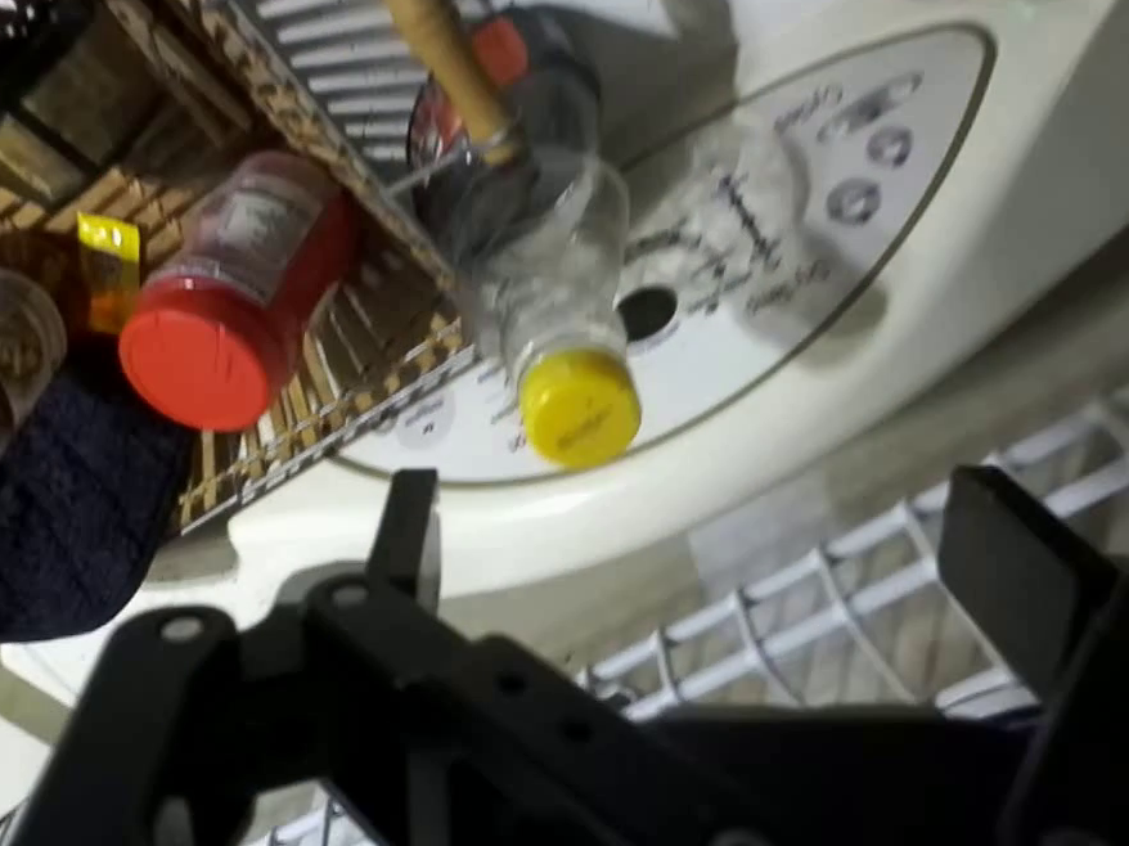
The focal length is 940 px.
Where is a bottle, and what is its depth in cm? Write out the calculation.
Position in the image: (230, 301)
Endpoints: (181, 249), (302, 333)
Size in the image = √((302 - 181)² + (333 - 249)²) = 147 px
Real size ≈ 6.0 cm
Distance = focal length × real size / size in the image = 940 × 6.0 / 147 = 38.4 cm
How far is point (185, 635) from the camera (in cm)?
10.5
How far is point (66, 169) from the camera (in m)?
0.383
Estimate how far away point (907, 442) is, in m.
0.686
